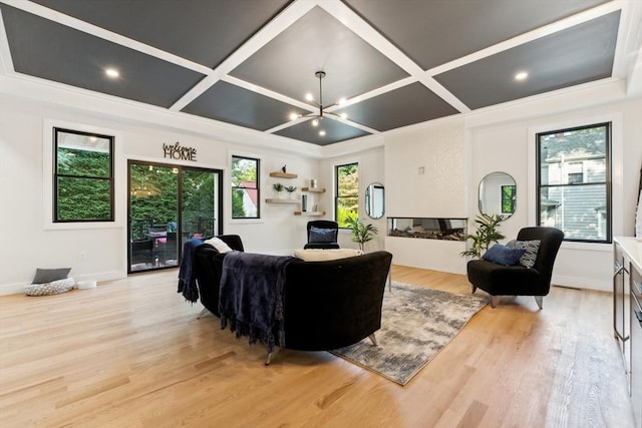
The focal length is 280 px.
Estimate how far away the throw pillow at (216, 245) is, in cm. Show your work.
Edges: (203, 241), (232, 250)
Actual size ~ 31.9 cm
Size in the image = sqrt((232 - 203)**2 + (250 - 241)**2) = 30 px
Depth = focal length * actual size / size in the image = 280 * 31.9 / 30 = 297.7 cm
